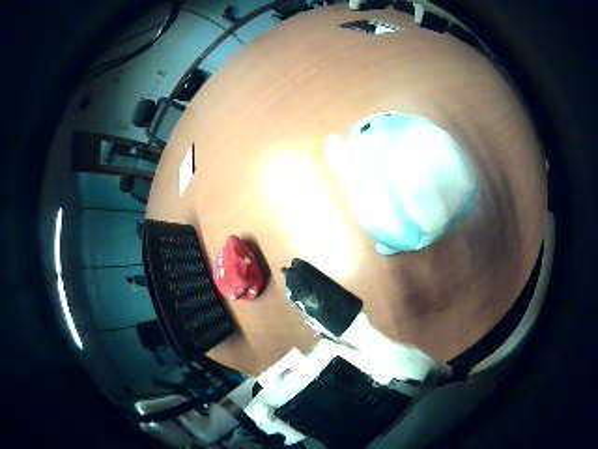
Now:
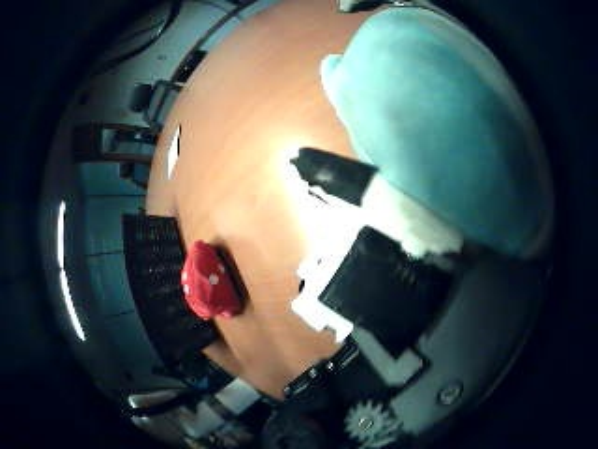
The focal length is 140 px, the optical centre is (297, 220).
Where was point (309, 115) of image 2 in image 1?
[309, 150]
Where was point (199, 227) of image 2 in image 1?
[220, 231]
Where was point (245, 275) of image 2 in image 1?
[270, 260]
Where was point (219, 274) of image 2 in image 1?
[251, 257]
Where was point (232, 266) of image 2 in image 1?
[258, 254]
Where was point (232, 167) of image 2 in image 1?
[256, 183]
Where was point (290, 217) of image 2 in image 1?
[301, 213]
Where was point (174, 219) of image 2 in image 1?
[192, 228]
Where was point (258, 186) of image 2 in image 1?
[278, 195]
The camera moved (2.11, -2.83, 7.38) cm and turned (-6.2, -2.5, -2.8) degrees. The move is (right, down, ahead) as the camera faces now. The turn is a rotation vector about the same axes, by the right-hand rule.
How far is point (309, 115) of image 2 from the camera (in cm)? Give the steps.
Same point in image 1: (309, 150)
Lens distortion: too large to triangulate
Depth ≈ 10.3 cm
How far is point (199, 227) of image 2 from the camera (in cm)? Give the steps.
Same point in image 1: (220, 231)
Lens distortion: too large to triangulate
Depth ≈ 20.3 cm
